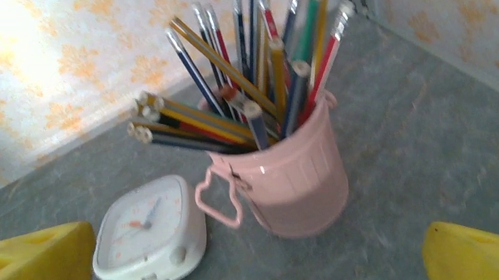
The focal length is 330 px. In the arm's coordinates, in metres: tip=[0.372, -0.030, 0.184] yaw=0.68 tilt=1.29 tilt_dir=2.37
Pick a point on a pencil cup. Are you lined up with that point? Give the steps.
Pencil cup: pixel (289, 177)
Where the gripper would land if lowered vertically: below the picture
Error right in the picture ~ -0.012 m
Error up in the picture ~ 0.083 m
Picture right, in the arm's axes = (cos(yaw), sin(yaw)) = (cos(0.68), sin(0.68)) = (0.778, 0.629)
Picture up, in the arm's axes = (-sin(yaw), cos(yaw)) = (-0.629, 0.778)
Move = error right * picture right + error up * picture up = -0.012 * (0.778, 0.629) + 0.083 * (-0.629, 0.778) = (-0.062, 0.057) m
Goal = tip + move = (0.372, -0.030) + (-0.062, 0.057) = (0.310, 0.027) m
Distance to move = sqrt((-0.062)**2 + 0.057**2) = 0.084 m
Lined up (within 0.02 m)? 0.084 >= 0.02, so no
